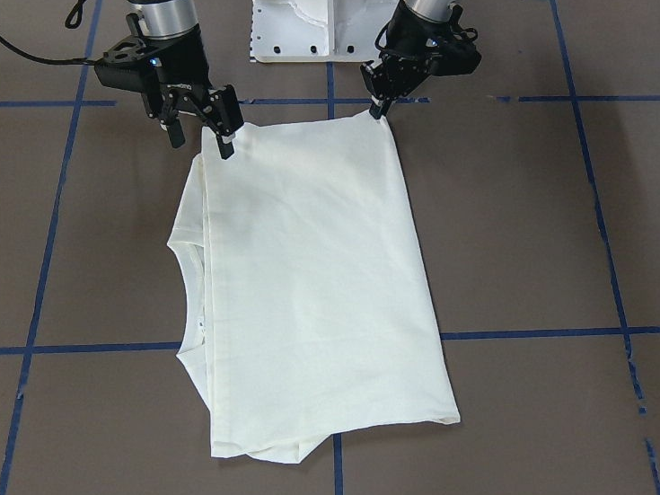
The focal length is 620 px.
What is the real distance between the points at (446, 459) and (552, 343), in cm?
21.6
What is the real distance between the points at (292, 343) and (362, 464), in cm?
18.0
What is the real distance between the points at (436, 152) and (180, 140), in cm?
38.4
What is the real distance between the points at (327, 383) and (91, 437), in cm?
29.9
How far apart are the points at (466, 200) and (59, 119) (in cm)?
64.1
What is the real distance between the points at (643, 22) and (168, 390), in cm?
100.1
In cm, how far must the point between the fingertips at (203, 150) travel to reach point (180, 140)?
3.9
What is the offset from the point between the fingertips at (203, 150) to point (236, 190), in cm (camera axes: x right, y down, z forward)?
3.8, 5.2, 3.8
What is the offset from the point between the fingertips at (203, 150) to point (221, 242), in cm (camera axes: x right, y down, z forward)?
2.6, 13.0, -0.2
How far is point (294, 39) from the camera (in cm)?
102.5
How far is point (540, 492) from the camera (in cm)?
76.3
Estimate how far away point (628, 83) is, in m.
1.048
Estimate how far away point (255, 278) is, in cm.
85.6
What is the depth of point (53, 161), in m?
0.927
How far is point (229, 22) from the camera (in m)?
1.061
